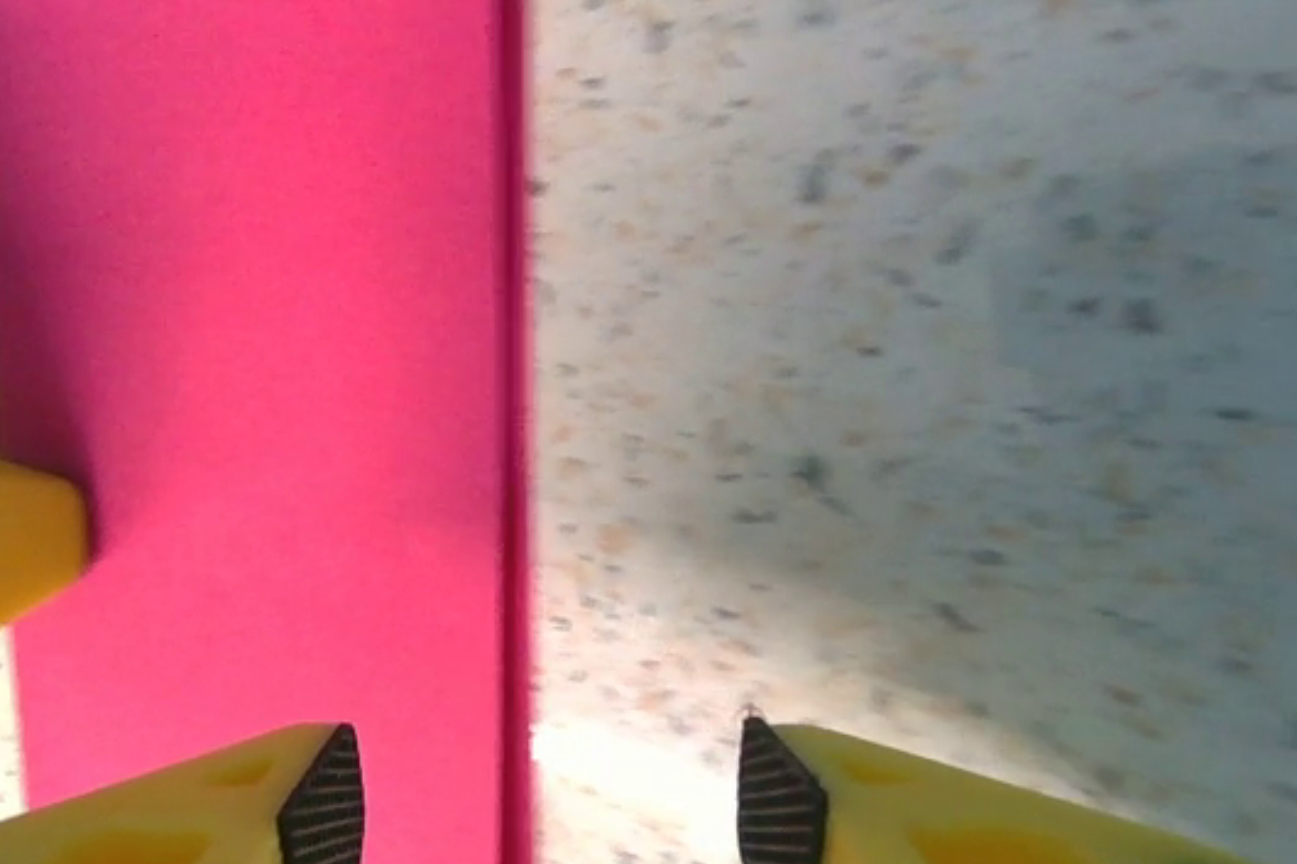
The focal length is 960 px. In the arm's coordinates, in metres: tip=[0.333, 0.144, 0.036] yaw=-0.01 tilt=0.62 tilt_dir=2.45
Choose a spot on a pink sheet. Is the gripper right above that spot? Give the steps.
Pink sheet: at (253, 45)
Going straight down, the gripper lands at: (666, 676)
Offset right in the image ~ -0.054 m
Offset up in the image ~ 0.081 m
Image right, in the arm's axes = (cos(yaw), sin(yaw)) = (cos(-0.01), sin(-0.01)) = (1.000, -0.010)
Image up, in the arm's axes = (-sin(yaw), cos(yaw)) = (0.010, 1.000)
Move = offset right * image right + offset up * image up = -0.054 * (1.000, -0.010) + 0.081 * (0.010, 1.000) = (-0.053, 0.082) m
Goal = tip + move = (0.333, 0.144) + (-0.053, 0.082) = (0.280, 0.226) m
Length of the move = sqrt((-0.053)**2 + 0.082**2) = 0.098 m
Lined up (within 0.02 m)? 0.098 >= 0.02, so no
